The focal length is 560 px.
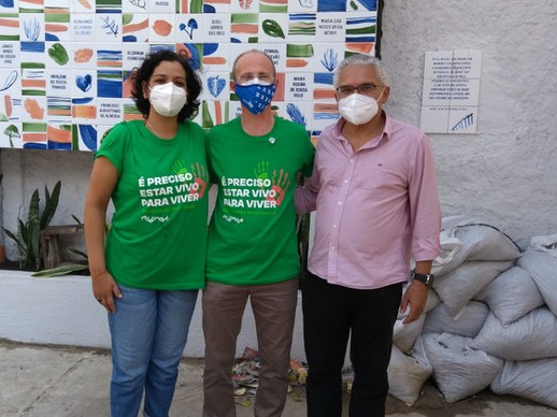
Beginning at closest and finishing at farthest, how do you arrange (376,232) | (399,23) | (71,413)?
(376,232) → (71,413) → (399,23)

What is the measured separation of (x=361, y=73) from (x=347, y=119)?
0.65 ft

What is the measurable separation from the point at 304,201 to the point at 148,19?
1.81m

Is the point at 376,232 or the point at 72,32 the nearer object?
the point at 376,232

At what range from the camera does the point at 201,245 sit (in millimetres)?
2427

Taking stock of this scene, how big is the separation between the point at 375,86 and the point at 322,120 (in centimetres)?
118

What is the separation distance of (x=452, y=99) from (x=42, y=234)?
3.01 m

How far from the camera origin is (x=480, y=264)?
3.39 meters

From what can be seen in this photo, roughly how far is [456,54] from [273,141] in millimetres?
1840

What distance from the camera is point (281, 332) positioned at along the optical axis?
2.50 meters

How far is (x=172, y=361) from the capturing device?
8.30ft

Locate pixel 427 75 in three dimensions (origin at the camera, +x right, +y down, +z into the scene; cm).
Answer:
(96, -86, 365)

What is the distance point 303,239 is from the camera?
12.0ft

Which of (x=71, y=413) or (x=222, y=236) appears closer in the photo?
(x=222, y=236)

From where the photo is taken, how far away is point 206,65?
3545 mm

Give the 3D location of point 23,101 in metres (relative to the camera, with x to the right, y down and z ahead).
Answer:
(-1.73, -0.73, 3.71)

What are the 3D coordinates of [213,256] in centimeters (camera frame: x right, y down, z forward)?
(-28, 21, 242)

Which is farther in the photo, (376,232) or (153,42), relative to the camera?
(153,42)

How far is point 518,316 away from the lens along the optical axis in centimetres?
330

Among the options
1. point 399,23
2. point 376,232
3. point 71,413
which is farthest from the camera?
point 399,23

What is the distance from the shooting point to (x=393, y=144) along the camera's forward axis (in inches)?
90.5

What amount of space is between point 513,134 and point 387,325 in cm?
193

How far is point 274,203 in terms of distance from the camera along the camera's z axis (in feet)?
7.75
